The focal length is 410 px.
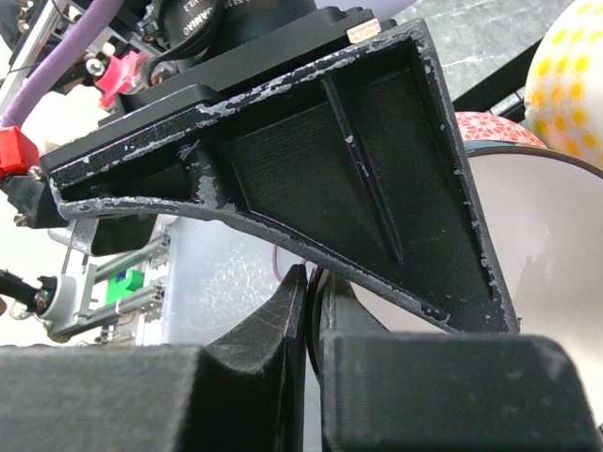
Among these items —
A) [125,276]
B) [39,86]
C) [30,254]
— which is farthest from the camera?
[30,254]

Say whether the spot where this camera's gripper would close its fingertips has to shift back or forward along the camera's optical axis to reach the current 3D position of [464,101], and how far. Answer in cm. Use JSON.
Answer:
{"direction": "forward", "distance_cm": 32.3}

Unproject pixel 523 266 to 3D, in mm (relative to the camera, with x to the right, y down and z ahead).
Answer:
(84, 15, 148)

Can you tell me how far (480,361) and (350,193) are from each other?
78 millimetres

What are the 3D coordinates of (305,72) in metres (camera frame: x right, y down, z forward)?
(0.001, -0.035, 0.094)

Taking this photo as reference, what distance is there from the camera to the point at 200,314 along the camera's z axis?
75.3 cm

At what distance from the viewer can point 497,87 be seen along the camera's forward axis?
469 mm

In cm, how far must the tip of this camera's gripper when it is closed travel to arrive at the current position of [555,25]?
19.2

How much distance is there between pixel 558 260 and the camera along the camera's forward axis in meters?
0.142

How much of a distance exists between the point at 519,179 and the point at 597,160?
0.096 m

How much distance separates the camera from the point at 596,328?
13.8 centimetres

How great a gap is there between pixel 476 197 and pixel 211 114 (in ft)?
0.222

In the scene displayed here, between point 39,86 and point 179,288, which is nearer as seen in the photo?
point 39,86

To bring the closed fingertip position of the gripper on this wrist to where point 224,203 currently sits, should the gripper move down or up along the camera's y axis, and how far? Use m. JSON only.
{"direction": "up", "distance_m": 0.024}

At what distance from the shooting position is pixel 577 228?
0.133 m

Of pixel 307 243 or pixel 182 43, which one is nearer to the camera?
pixel 307 243

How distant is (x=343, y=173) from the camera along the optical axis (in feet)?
0.350

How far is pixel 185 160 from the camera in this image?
0.110 m

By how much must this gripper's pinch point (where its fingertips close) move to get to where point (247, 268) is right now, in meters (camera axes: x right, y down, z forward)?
(-0.099, 0.056, 0.566)

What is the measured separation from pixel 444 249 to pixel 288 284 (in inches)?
1.79

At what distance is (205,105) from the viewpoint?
0.101 meters

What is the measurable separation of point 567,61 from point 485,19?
47.1 centimetres

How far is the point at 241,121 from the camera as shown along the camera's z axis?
0.103m

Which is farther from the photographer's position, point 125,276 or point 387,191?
point 125,276

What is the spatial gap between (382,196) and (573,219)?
0.077 m

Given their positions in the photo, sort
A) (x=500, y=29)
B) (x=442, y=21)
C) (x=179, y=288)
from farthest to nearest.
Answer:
(x=179, y=288)
(x=442, y=21)
(x=500, y=29)

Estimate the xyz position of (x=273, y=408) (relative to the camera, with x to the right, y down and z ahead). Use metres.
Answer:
(-0.004, 0.024, 0.054)
